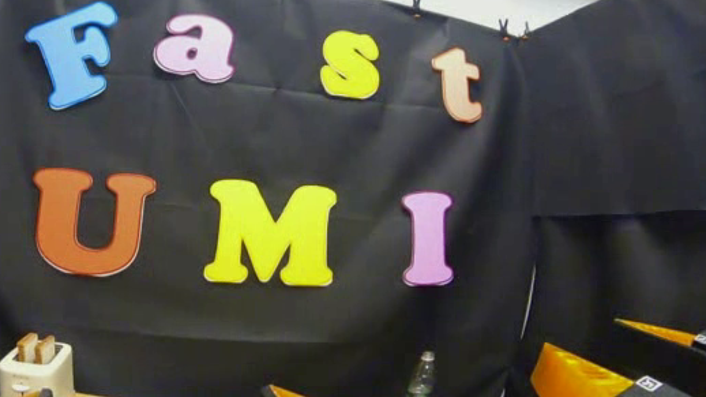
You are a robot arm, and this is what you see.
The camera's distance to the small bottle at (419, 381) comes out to 35.0 inches.
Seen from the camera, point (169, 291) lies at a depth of 37.5 inches.
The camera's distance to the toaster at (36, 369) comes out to 22.8 inches.
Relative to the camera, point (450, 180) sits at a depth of 47.2 inches.
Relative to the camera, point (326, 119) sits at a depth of 44.9 inches.
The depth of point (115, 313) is 35.0 inches.
